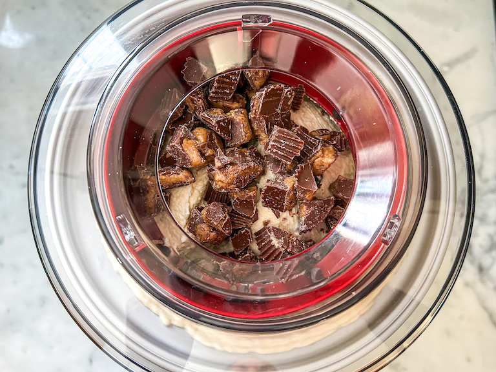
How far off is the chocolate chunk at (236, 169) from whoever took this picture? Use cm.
~24.6 centimetres.

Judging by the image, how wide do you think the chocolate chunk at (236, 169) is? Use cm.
~2.6 centimetres.

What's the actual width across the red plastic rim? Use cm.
~13.0 centimetres.

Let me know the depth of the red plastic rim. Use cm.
~24.2 centimetres.

